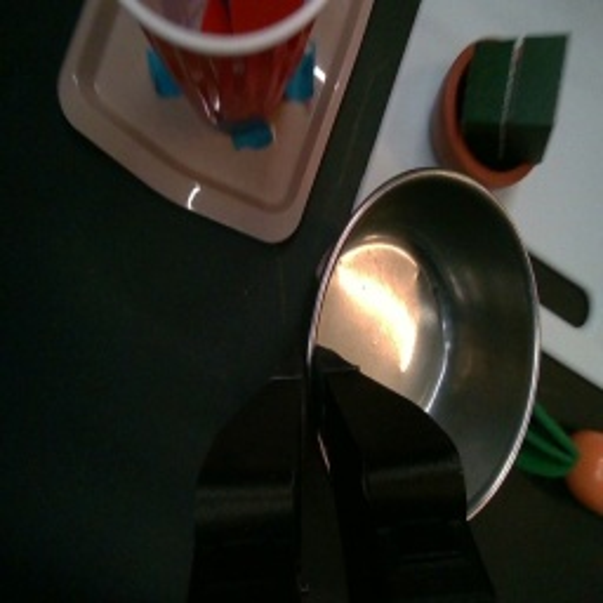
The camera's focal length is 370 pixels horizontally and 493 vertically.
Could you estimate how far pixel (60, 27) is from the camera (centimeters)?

21.9 cm from the camera.

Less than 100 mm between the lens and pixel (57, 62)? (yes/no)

no

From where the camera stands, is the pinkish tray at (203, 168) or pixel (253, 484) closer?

Pixel (253, 484), by the look of it.

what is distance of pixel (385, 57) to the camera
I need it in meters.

Depth: 0.241 m.

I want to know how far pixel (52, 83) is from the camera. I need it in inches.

I'd estimate 8.6 in.

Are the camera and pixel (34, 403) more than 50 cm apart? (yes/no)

no

